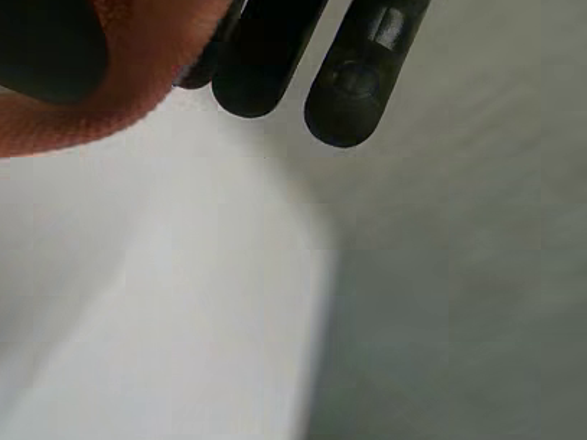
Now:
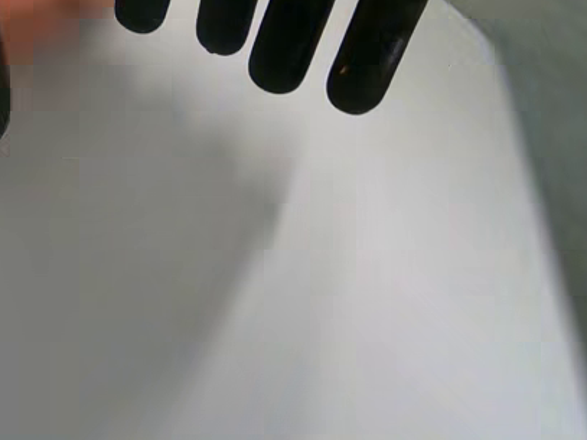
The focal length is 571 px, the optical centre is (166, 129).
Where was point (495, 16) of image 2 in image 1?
[370, 240]
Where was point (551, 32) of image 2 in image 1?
[411, 268]
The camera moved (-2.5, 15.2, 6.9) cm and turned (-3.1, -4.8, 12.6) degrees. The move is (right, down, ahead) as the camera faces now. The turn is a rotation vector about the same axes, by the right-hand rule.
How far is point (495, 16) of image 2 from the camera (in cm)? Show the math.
Match in image 1: (370, 240)
Lens distortion: small
With the camera's turn undone = (370, 240) rotated by (3.1, 4.8, -12.6) degrees = (440, 158)
Shift in y = 158 − 16 = 142 px
Pixels from centre = 158 − 129 = 29 px
Depth = (focal length × move down − pixels from centre × move ahead) ÷ shift = (571 × 15.2 − 29 × 6.9) ÷ 142 = (8679.2 − 200.1) ÷ 142 = 8479.1 ÷ 142 = 59.7 cm
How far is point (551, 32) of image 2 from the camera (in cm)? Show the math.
Match in image 1: (411, 268)
Lens distortion: small
With the camera's turn undone = (411, 268) rotated by (3.1, 4.8, -12.6) degrees = (489, 177)
Shift in y = 177 − 32 = 145 px
Pixels from centre = 177 − 129 = 48 px
Depth = (focal length × move down − pixels from centre × move ahead) ÷ shift = (571 × 15.2 − 48 × 6.9) ÷ 145 = (8679.2 − 331.2) ÷ 145 = 8348 ÷ 145 = 57.6 cm
